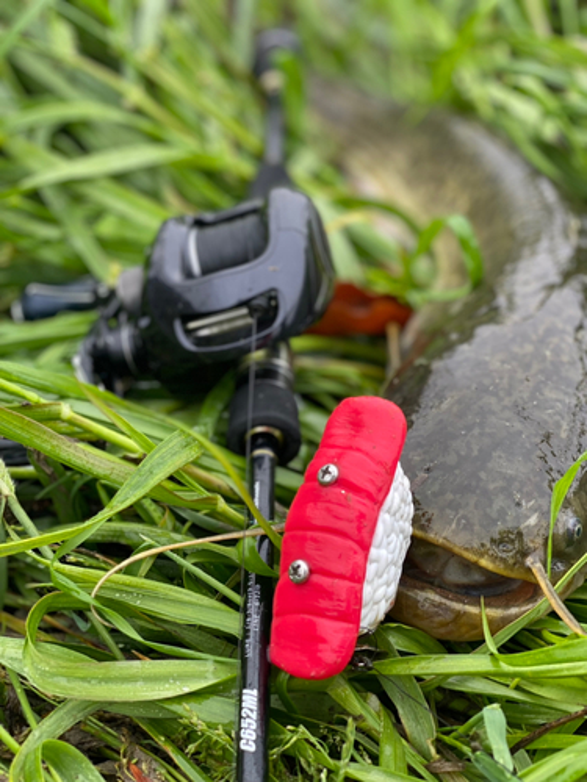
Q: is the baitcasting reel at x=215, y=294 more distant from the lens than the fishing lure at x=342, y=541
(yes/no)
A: yes
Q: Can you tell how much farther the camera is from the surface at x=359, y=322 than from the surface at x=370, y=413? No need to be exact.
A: 16 cm
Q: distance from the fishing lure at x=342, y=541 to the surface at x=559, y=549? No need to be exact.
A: 7 cm
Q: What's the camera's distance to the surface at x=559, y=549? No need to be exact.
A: 30 cm
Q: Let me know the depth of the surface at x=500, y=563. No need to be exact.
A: 29 cm
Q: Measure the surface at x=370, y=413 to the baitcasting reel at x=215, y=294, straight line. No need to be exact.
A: 8 cm
